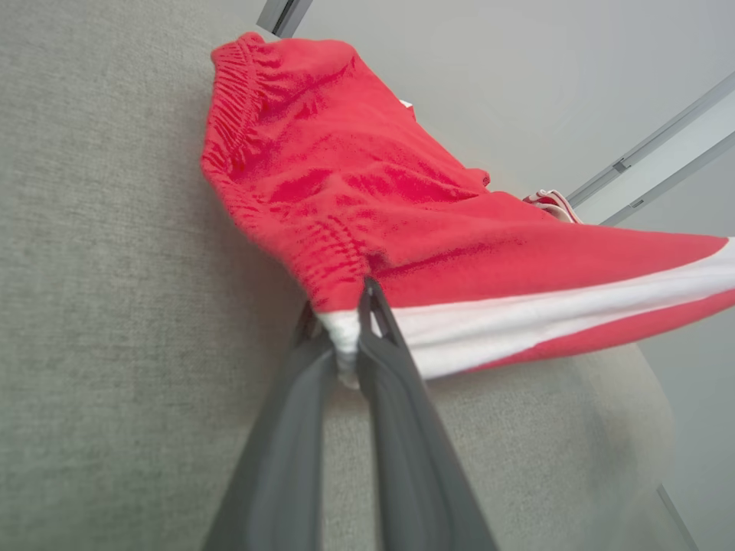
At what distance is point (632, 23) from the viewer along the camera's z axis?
2.433 feet

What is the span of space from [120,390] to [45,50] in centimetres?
15.4

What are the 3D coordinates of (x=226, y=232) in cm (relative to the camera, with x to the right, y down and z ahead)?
(-6.1, -1.9, 16.1)

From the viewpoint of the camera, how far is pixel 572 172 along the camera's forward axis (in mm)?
1092

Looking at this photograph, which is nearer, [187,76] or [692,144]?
[187,76]

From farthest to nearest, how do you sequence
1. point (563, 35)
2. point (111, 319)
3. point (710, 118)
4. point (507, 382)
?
point (710, 118) → point (563, 35) → point (507, 382) → point (111, 319)

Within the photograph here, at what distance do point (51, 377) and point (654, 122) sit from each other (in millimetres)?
1311

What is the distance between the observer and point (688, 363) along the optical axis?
0.967m

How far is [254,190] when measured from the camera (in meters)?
0.150

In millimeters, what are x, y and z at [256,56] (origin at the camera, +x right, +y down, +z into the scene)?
(-56, -110, 181)

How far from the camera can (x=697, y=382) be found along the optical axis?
956 millimetres

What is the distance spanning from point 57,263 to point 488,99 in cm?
90.3

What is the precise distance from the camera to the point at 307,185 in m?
0.159

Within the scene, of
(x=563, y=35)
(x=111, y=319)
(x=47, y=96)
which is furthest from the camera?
(x=563, y=35)

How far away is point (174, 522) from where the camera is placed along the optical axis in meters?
0.104

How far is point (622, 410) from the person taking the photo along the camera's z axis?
0.338 metres

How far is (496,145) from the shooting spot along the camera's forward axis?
0.948m

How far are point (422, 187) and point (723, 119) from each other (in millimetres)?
1094

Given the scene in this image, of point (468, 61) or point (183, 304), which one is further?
point (468, 61)

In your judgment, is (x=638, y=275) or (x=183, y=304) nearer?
(x=183, y=304)

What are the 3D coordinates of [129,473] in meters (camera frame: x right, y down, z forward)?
(-0.067, 0.056, 0.103)

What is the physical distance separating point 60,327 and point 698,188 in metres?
1.220

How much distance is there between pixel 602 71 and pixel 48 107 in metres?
1.028
